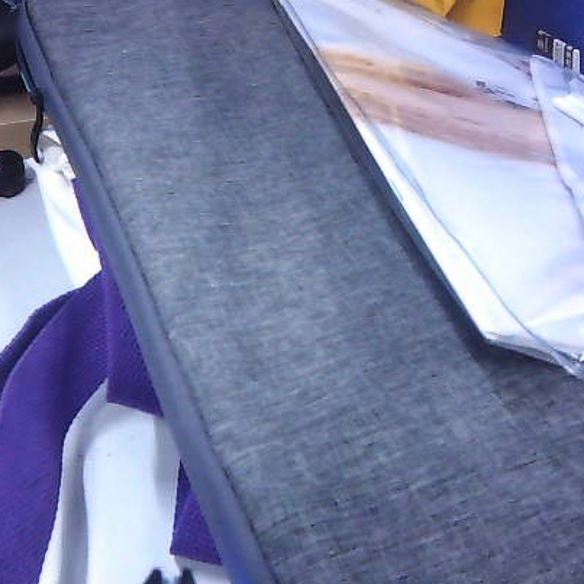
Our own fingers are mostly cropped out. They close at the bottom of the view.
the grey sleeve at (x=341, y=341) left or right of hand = Right.
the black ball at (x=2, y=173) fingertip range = 36.8cm.
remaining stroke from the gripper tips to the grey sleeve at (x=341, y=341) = 9.2cm.
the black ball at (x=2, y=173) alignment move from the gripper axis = Left by 14.1cm, down by 5.3cm.
